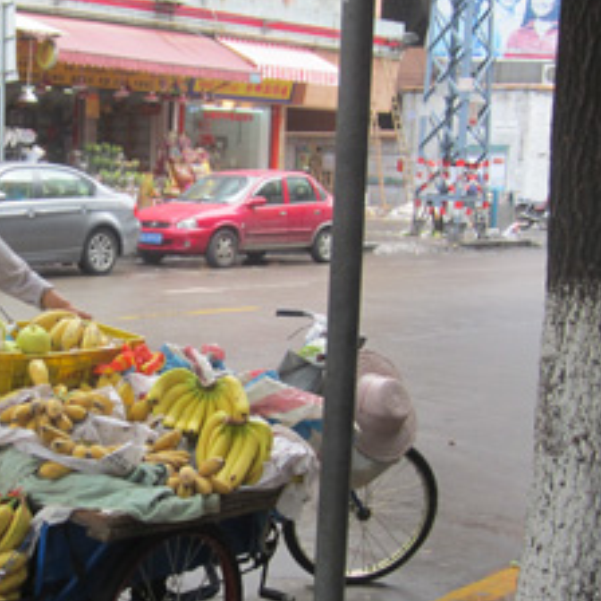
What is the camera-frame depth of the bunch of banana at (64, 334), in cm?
433.2
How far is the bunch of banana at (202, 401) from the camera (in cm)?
407.4
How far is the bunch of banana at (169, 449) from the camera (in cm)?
391.1
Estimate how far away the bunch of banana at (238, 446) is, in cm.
389.8
